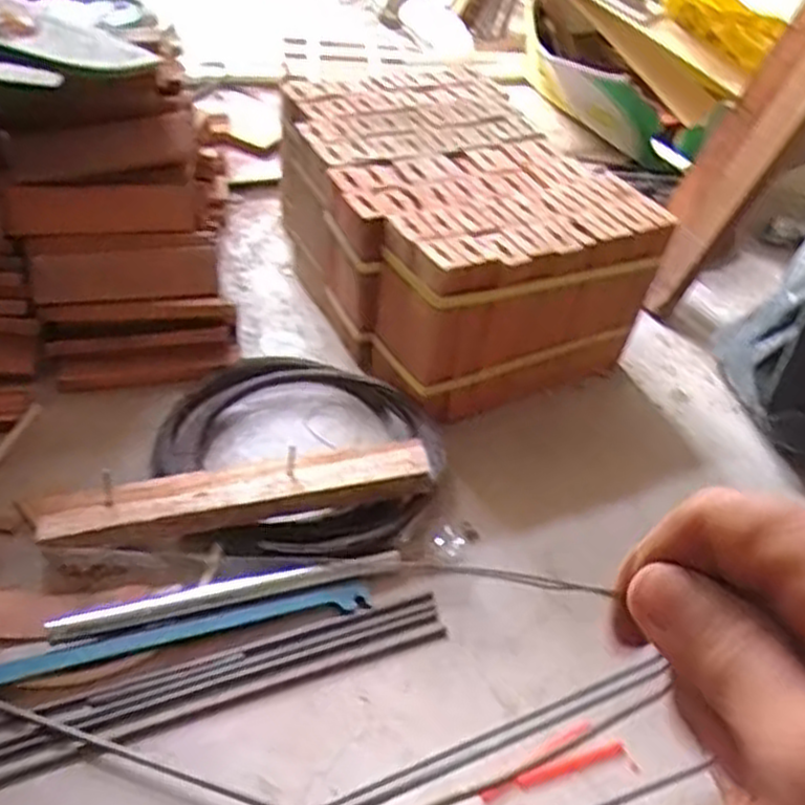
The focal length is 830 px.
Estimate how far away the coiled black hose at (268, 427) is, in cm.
104.1
